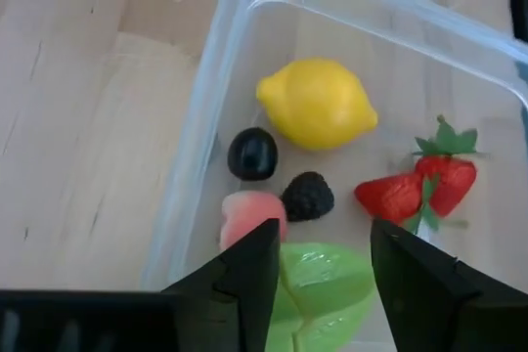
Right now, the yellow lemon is 6.2 cm from the gripper tips.
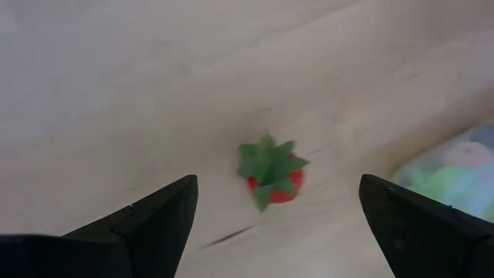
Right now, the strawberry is 3.4 cm from the gripper tips.
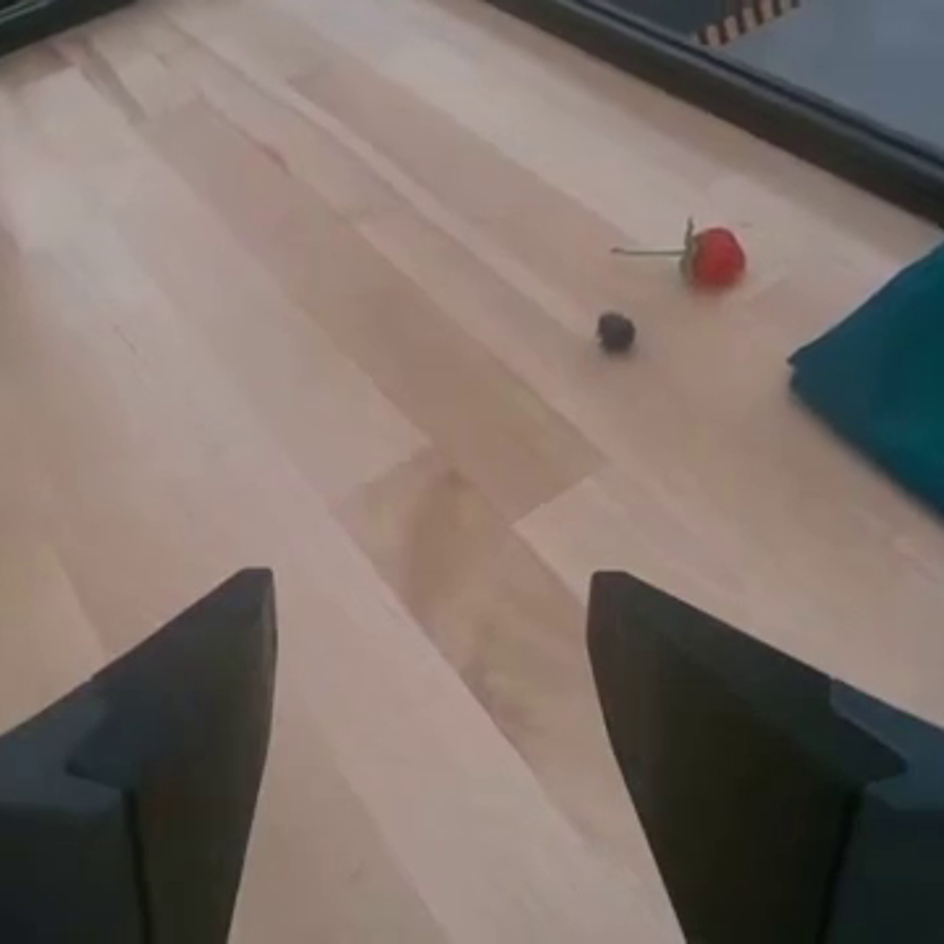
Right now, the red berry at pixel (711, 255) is 30.1 cm from the gripper tips.
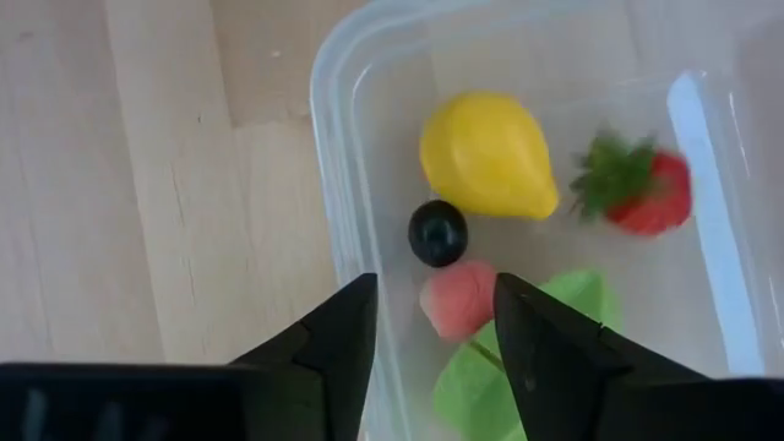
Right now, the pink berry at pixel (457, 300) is 3.6 cm from the gripper tips.
